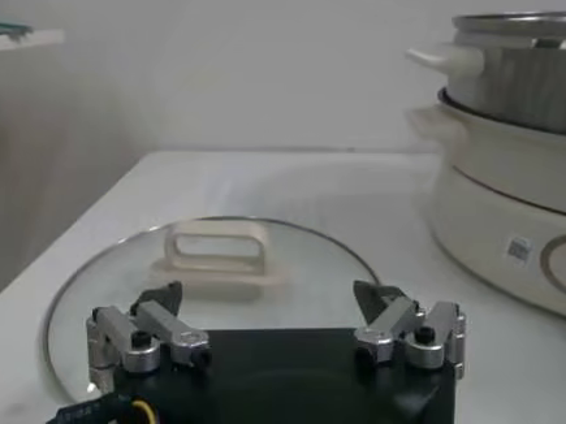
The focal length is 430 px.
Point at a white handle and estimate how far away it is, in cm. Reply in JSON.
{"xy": [456, 60], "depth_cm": 34.0}
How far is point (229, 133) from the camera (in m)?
0.75
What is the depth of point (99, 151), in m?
0.80
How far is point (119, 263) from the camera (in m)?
0.43
